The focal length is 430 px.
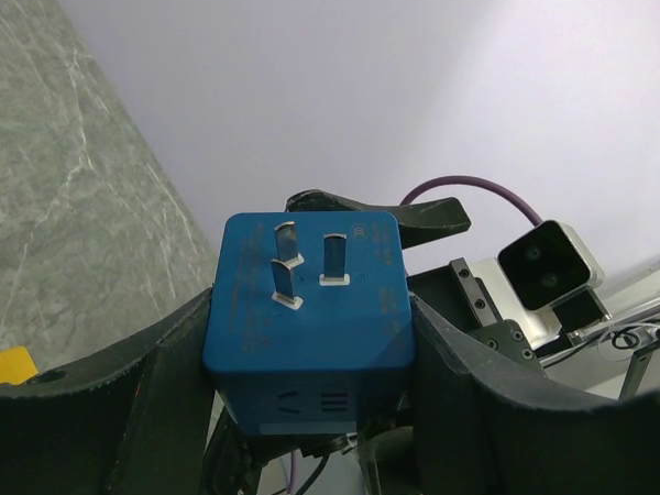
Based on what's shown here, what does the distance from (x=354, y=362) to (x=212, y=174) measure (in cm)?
64.1

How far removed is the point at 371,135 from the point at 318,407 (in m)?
0.607

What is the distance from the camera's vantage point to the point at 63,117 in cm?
49.7

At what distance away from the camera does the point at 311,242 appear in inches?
5.47

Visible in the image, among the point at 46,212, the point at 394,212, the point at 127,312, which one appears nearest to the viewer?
the point at 394,212

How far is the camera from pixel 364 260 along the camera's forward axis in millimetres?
136

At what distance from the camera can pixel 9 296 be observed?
0.324 meters

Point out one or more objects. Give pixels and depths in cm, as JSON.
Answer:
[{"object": "plug cube", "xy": [307, 281], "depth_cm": 13.0}]

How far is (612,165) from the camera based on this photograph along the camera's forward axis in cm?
72.0

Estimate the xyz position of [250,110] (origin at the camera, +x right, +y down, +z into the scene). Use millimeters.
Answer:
(-125, -216, 679)

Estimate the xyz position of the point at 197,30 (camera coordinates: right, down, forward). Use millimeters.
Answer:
(-200, -328, 649)

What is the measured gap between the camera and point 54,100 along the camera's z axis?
1.629ft

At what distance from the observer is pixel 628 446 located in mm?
40

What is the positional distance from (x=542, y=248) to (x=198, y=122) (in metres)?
0.585

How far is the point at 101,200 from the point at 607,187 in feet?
2.551

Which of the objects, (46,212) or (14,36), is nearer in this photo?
(46,212)

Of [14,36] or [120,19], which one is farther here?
[120,19]

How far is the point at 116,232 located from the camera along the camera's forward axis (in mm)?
488
